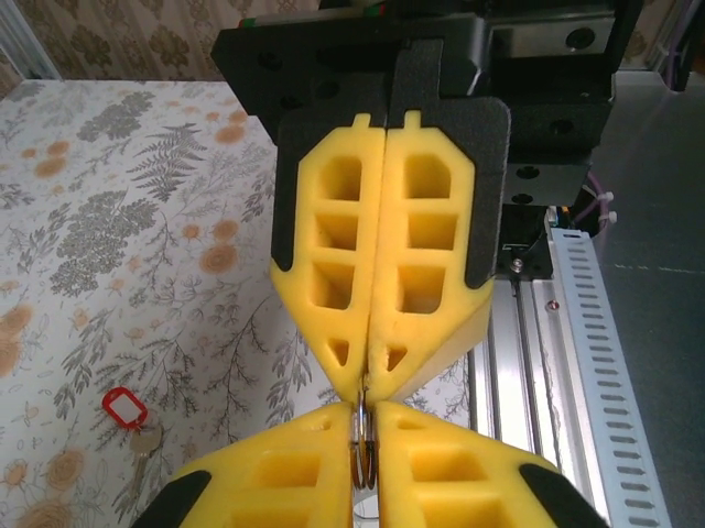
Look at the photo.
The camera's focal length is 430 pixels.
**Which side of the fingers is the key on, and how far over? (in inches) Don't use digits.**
seven inches to the left

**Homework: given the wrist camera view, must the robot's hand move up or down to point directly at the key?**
down

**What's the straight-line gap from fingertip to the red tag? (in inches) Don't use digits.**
fourteen inches

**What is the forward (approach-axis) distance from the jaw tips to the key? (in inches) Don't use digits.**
seven inches

